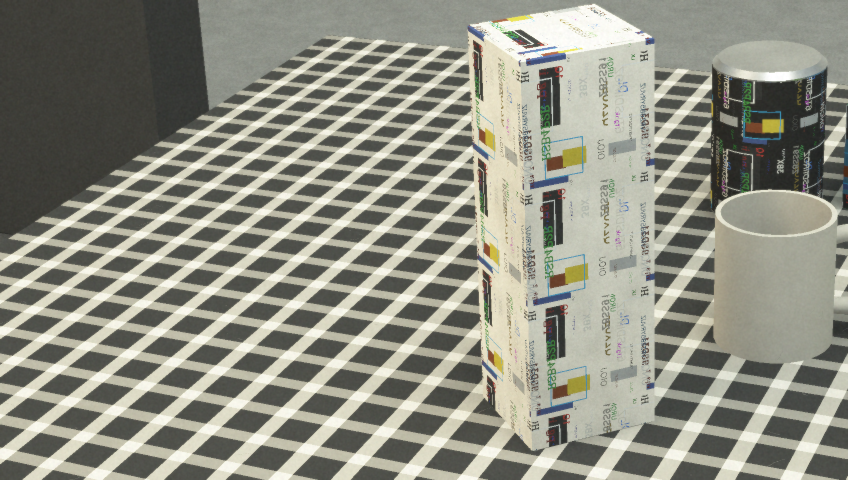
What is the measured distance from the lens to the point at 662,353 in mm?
1069

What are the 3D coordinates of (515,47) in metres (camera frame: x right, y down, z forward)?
(0.045, -0.094, 0.906)

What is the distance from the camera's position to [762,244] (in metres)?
1.02

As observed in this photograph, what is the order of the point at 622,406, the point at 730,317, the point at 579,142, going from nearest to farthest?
the point at 579,142
the point at 622,406
the point at 730,317

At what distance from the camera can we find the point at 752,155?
3.925 feet

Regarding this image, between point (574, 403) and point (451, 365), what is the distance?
115mm

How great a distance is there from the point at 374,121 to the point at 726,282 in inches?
18.31

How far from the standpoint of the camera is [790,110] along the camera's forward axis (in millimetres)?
1181

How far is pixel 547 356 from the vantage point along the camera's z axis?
95.6 cm

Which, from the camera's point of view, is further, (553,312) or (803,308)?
(803,308)

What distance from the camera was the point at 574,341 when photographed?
0.96 meters

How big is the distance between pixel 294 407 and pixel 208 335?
0.11 metres

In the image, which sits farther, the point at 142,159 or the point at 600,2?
the point at 600,2

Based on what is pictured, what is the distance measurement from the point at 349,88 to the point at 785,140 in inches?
17.67

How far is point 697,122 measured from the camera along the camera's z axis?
4.626 feet

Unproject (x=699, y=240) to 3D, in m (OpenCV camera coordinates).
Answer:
(0.180, 0.000, 1.211)

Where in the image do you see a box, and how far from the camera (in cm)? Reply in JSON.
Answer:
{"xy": [565, 221], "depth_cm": 93.0}

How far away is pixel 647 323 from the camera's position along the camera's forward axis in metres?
0.97
